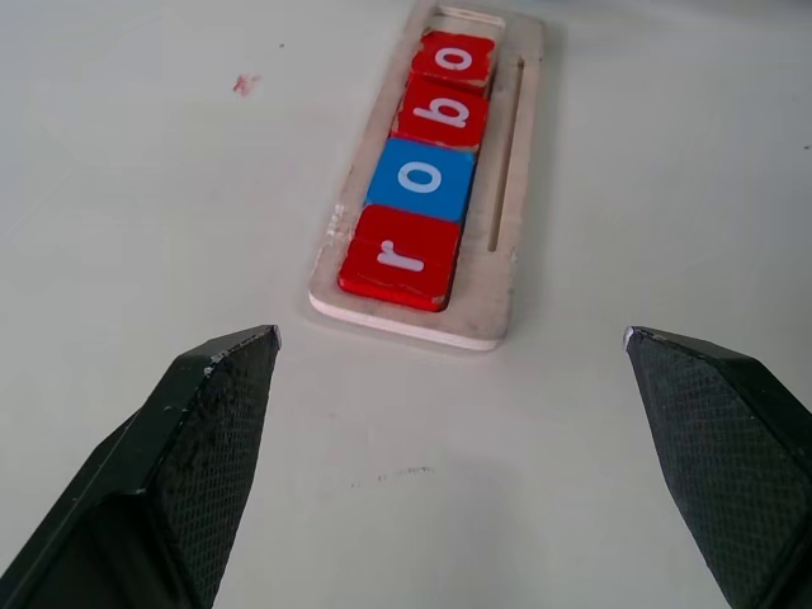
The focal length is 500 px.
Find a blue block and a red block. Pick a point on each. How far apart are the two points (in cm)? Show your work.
Blue block: at (421, 178), depth ≈ 16.0 cm
Red block: at (438, 114), depth ≈ 17.6 cm
Difference in the image plane ≈ 2.7 cm
Depth difference = 17.6 - 16.0 = 1.6 cm
Total distance = √(difference in the image plane² + depth difference²) = √(2.7² + 1.6²) = 3.1 cm
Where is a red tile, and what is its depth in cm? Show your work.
Position in the image: (399, 260)
Edge pixels: (350, 246), (453, 270)
Apparent span = √((453 - 350)² + (270 - 246)²) = 106 px
Physical span ≈ 3.0 cm
Depth = focal length × physical span / apparent span = 500 × 3.0 / 106 = 14.2 cm
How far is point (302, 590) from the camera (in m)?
0.105
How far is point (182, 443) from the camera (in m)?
0.062
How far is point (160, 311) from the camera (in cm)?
13.6
